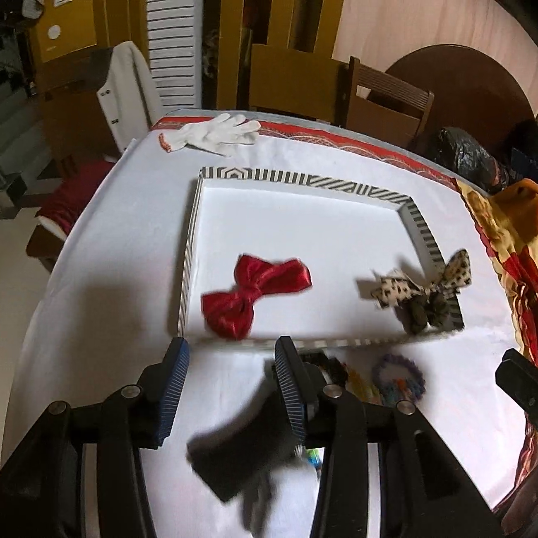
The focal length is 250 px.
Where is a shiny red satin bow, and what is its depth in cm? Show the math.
Pixel: (253, 294)
Opposite edges: (206, 324), (291, 259)
Size in pixels = √((291 − 206)² + (324 − 259)²) = 107 px
Actual size ≈ 10.5 cm
Distance = focal length × actual size / size in pixels = 250 × 10.5 / 107 = 24.5 cm
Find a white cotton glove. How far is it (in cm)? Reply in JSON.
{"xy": [212, 132], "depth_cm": 41.4}
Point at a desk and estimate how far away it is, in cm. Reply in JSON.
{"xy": [133, 231], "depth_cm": 29.6}
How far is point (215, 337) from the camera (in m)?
0.232
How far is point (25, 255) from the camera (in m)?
1.151
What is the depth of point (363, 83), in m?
0.611
